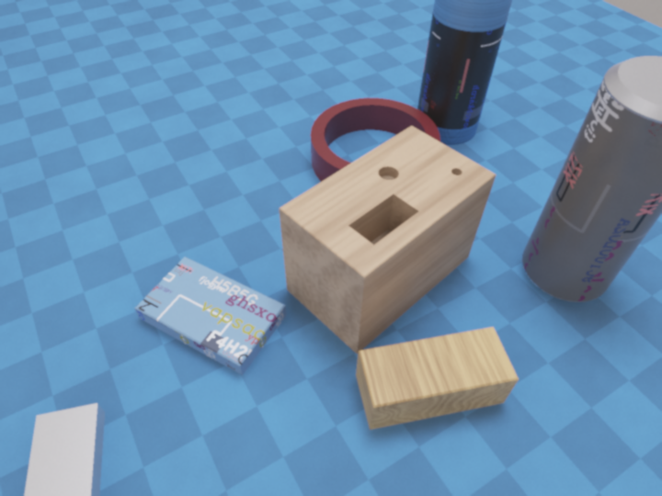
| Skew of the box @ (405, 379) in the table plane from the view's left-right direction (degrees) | 11° |
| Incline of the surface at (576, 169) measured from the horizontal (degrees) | 90° |
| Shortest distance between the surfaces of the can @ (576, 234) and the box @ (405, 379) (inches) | 2.4 in |
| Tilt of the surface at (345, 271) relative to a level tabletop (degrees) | 90° |
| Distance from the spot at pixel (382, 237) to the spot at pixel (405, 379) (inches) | 3.1 in |
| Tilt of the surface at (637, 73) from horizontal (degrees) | 0° |
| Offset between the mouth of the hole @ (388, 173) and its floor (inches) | 0.3 in |
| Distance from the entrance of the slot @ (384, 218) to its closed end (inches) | 1.1 in |
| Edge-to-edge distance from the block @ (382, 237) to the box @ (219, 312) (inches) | 0.5 in |
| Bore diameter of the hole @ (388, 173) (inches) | 0.4 in |
